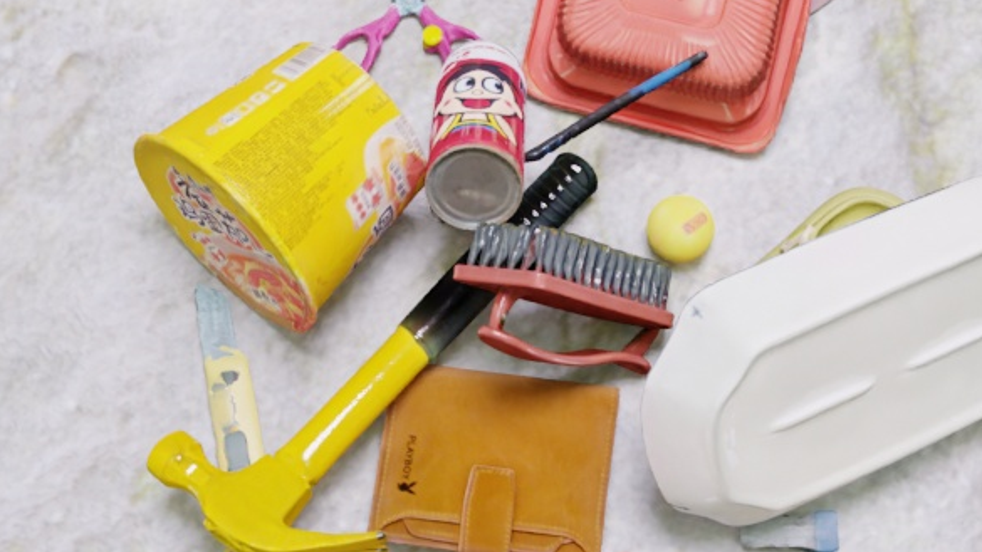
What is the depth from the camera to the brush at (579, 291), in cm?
84.7
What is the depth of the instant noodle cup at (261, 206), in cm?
85.4
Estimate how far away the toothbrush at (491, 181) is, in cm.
88.7
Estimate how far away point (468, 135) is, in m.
0.845
